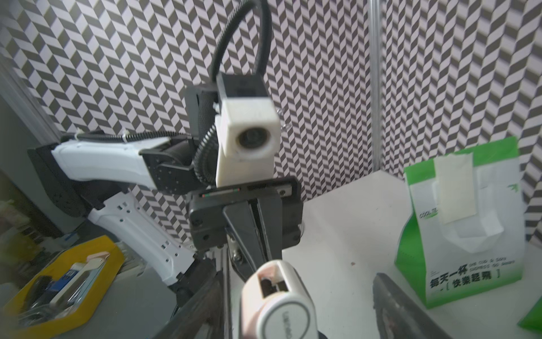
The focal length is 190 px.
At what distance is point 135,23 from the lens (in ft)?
1.503

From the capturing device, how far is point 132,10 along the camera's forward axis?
44.8 centimetres

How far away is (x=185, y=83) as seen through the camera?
52.9 centimetres

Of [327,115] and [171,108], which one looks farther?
[327,115]

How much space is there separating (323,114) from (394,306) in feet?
2.278

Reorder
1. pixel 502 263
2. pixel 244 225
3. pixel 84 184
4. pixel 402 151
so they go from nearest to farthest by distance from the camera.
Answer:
pixel 244 225
pixel 84 184
pixel 502 263
pixel 402 151

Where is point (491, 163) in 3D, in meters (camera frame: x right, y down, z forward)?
(0.349, -0.024, 0.321)

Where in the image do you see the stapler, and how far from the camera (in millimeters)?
[279, 302], 74 millimeters

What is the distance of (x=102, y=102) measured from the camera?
491mm

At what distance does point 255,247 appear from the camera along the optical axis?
12.8 centimetres

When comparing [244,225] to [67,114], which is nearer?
[244,225]

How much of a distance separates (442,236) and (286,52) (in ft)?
1.979

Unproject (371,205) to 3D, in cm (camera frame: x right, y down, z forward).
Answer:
(29.9, 9.0, 66.7)

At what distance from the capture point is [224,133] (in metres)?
0.109

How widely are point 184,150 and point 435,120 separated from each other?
665 mm

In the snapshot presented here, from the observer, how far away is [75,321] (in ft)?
1.614

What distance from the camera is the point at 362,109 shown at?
29.36 inches

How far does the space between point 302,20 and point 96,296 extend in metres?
0.978
